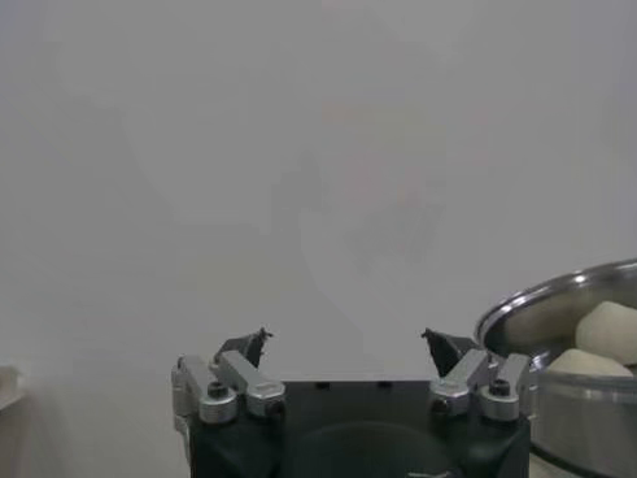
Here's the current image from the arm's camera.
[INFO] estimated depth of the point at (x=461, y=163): 635 mm.
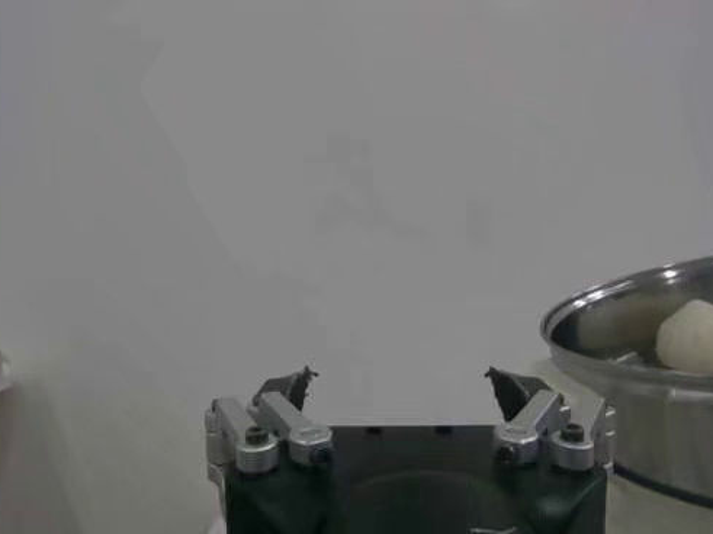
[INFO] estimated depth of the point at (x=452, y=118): 595 mm.
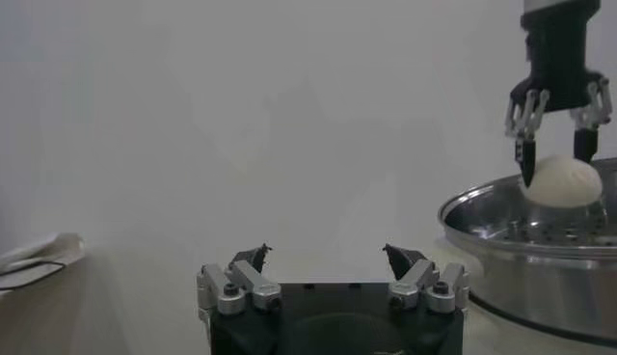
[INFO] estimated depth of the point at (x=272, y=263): 644 mm.
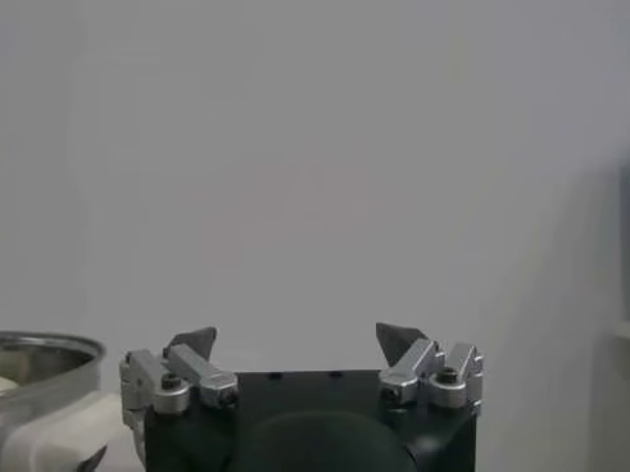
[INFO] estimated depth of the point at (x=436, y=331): 599 mm.
